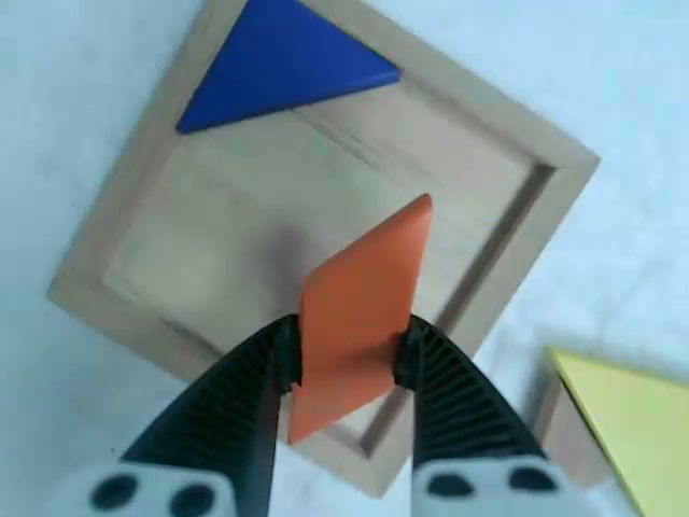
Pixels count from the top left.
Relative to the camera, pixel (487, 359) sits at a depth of 171 mm.
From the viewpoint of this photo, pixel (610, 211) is 163 mm away.
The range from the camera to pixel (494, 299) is 168 mm.
